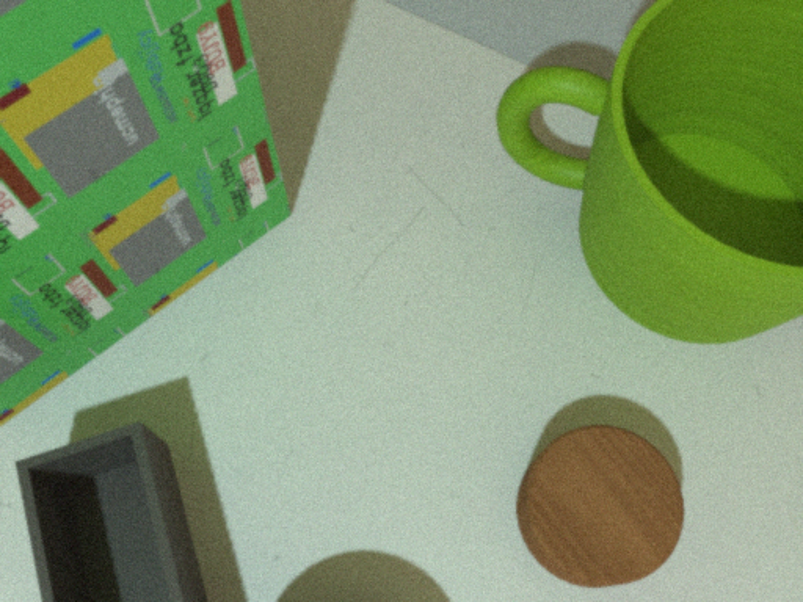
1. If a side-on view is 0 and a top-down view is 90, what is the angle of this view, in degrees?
70°.
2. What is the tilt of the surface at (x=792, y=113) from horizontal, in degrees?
83°.
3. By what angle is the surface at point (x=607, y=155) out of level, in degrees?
87°.
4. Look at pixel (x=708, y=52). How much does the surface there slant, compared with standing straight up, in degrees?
5°.
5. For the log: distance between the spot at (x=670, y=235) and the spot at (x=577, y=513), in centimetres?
8 cm.
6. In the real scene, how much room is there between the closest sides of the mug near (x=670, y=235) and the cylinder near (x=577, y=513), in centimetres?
4 cm.
